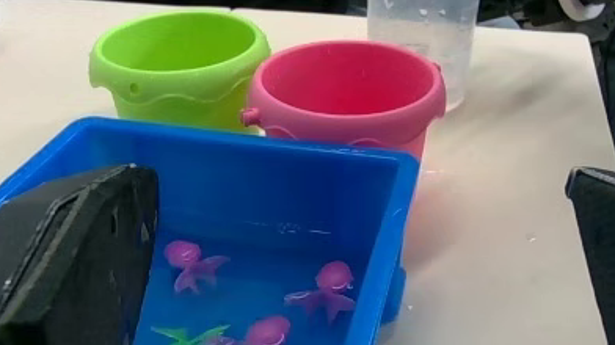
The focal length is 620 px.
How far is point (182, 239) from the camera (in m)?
0.360
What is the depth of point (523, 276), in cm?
35.3
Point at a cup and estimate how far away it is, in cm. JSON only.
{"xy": [425, 18], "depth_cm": 44.5}
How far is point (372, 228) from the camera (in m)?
0.324
